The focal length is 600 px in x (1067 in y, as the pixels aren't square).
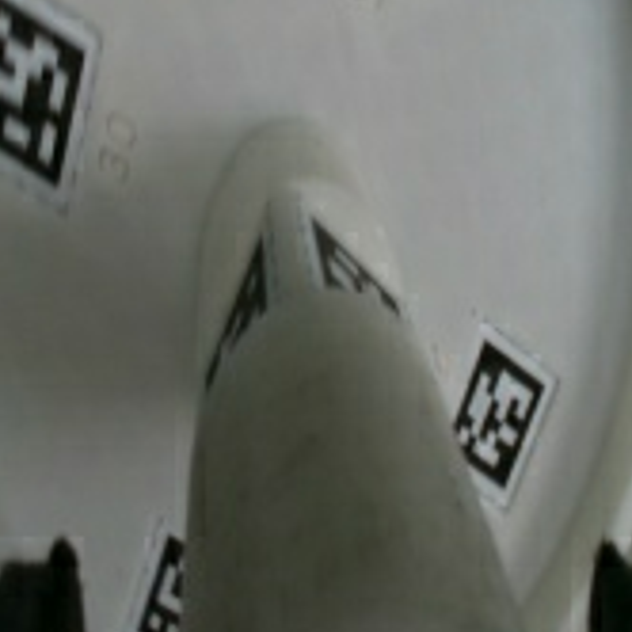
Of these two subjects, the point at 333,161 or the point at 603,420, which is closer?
the point at 333,161

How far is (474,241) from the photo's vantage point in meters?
0.153

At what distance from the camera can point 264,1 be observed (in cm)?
13.2

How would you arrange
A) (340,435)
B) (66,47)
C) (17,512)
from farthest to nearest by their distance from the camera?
(17,512)
(66,47)
(340,435)

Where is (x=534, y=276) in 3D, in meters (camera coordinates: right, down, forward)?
(0.057, -0.006, 0.158)

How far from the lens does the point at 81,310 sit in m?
0.142

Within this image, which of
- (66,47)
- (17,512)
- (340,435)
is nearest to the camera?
(340,435)

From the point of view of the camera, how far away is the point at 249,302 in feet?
0.334

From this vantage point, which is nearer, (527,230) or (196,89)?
(196,89)

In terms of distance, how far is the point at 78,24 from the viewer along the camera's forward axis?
12.7 centimetres

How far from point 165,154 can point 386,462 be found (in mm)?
86

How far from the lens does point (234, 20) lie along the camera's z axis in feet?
0.432

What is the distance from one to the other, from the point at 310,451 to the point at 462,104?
3.60 inches

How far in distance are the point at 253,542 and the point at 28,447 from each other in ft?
0.346

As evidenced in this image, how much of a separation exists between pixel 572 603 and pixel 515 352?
0.045 metres

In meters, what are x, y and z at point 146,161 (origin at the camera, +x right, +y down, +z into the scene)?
(-0.039, -0.020, 0.136)

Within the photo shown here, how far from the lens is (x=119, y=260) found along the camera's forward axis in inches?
5.54

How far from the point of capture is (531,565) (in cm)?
18.0

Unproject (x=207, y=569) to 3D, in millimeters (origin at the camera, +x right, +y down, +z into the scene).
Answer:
(-13, 17, 70)

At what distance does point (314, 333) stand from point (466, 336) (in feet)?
0.287

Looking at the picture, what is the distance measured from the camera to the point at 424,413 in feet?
0.255

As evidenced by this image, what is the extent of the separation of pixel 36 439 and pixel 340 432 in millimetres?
107
